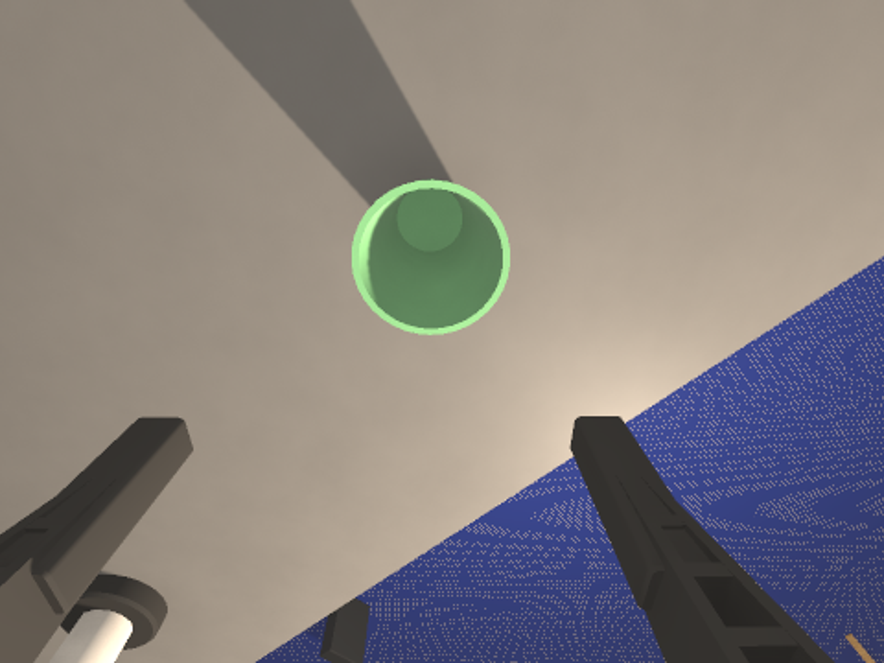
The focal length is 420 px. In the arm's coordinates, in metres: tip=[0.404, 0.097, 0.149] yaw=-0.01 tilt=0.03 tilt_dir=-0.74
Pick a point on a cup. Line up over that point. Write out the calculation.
Cup: pixel (430, 256)
Going straight down, the gripper lands at: (410, 238)
Offset right in the image ≈ 0.012 m
Offset up in the image ≈ -0.009 m
Image right, in the arm's axes = (cos(yaw), sin(yaw)) = (cos(-0.01), sin(-0.01)) = (1.000, -0.010)
Image up, in the arm's axes = (-sin(yaw), cos(yaw)) = (0.010, 1.000)
Move = offset right × image right + offset up × image up = 0.012 × (1.000, -0.010) + (-0.009) × (0.010, 1.000) = (0.012, -0.009) m
Target = tip + move = (0.404, 0.097) + (0.012, -0.009) = (0.416, 0.088) m
Distance to move = √(0.012² + (-0.009)²) = 0.015 m
Already lined up (within 0.02 m)? 0.015 < 0.02, so yes
